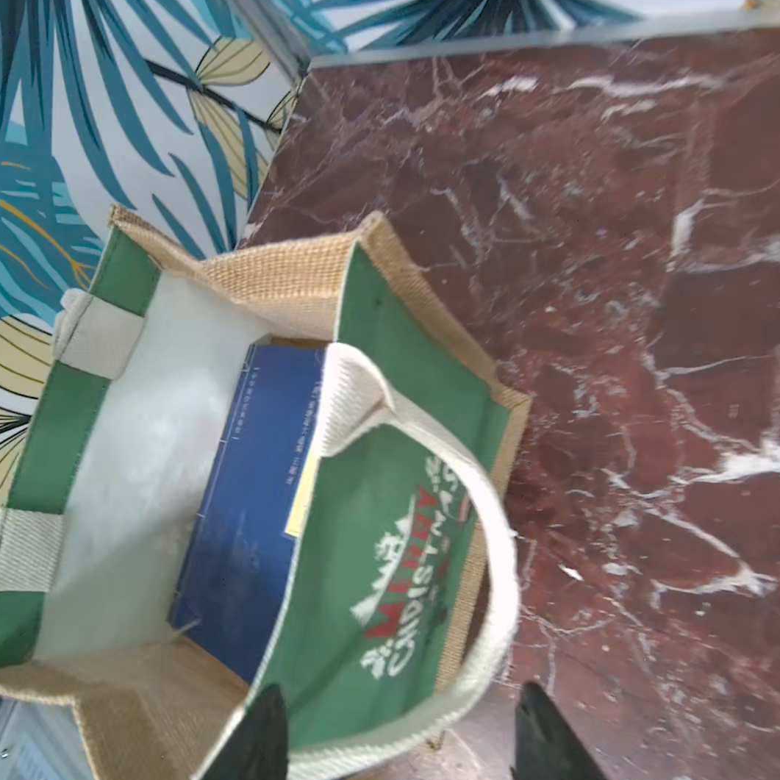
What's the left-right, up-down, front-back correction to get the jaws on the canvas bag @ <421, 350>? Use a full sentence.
To touch the canvas bag @ <421, 350>, the robot must shift its gripper 1 centimetre right, 1 centimetre up and 18 centimetres forward.
